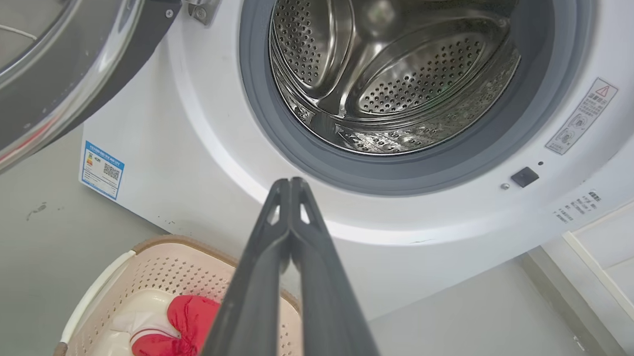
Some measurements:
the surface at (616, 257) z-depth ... 147.3 cm.
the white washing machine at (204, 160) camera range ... 39.9 cm.
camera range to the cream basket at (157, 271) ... 43.7 cm.
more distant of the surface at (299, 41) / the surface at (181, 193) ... The surface at (299, 41).
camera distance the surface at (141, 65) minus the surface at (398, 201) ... -15.1 cm.
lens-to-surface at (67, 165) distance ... 50.5 cm.
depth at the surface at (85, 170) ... 45.9 cm.
